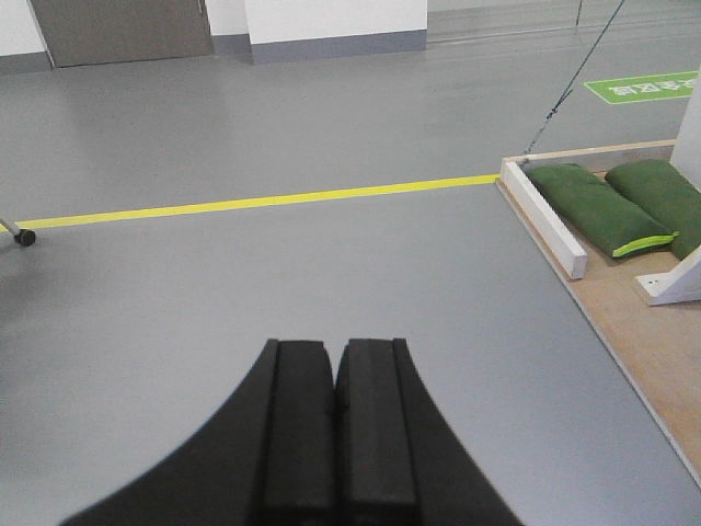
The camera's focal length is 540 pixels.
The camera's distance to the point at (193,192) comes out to 1.95 meters.
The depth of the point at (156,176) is 2.05 meters.
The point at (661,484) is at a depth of 0.98 meters.
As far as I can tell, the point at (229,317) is 1.41 meters from the camera.
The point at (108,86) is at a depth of 2.88 meters.
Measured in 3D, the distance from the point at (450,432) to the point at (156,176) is 2.09 meters.
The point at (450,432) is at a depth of 0.11 meters.
